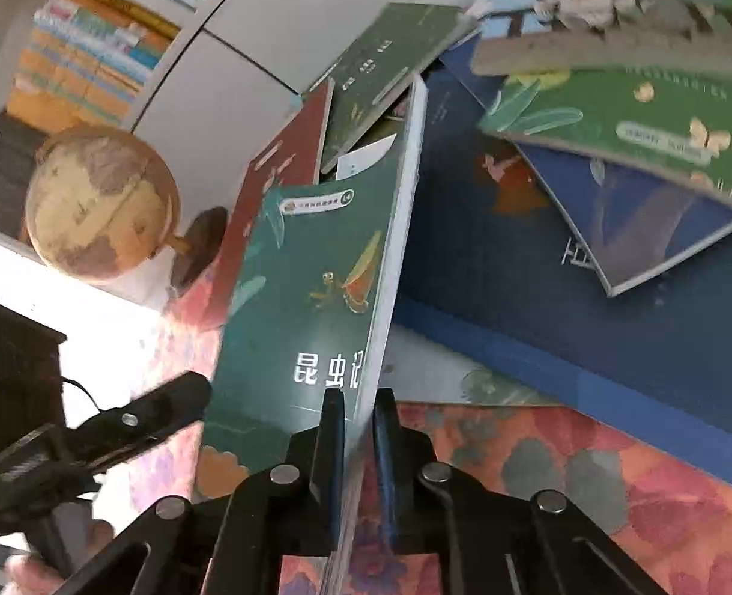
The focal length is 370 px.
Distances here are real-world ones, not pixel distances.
From the spot at pixel column 299, row 115 to the spot at pixel column 199, row 304 it is 23.4 centimetres.
The distance between the lens and the spot at pixel column 627, row 390 is 9.6 centimetres.
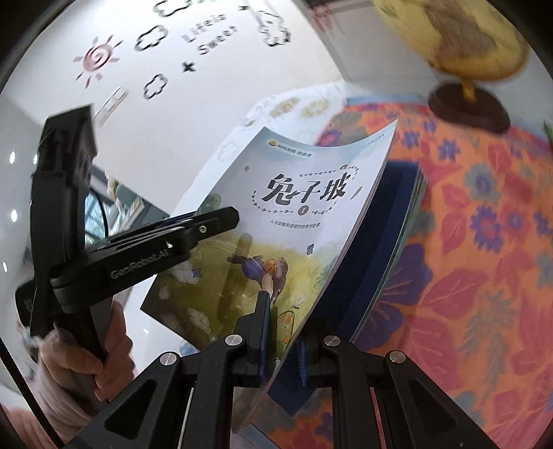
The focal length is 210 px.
From the spot at pixel column 115, row 274 to the spot at pixel column 456, row 302 it is 21.5 centimetres.
The distance between the lens and the spot at pixel column 342, row 312 is 13.6 centimetres.
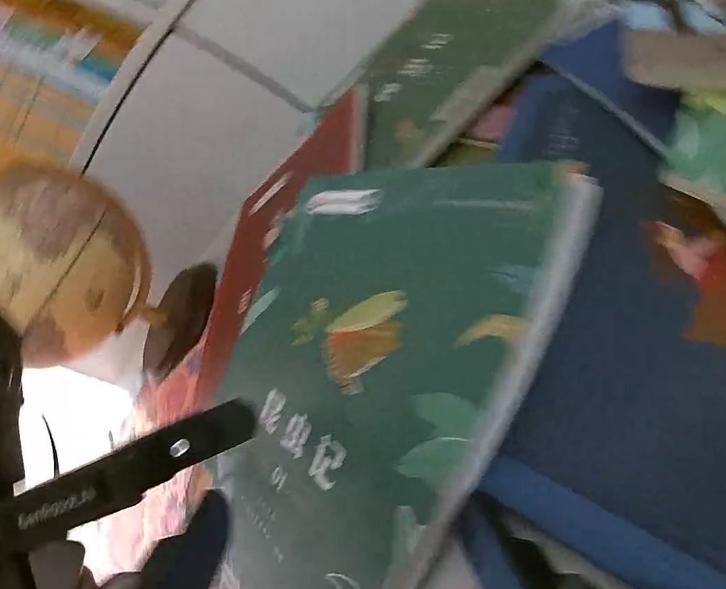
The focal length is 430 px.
From the spot at pixel column 368, row 161 to the spot at pixel column 504, row 385 it is 18.5 centimetres.
The distance between the lens and the spot at pixel column 368, row 161 is 25.8 centimetres.
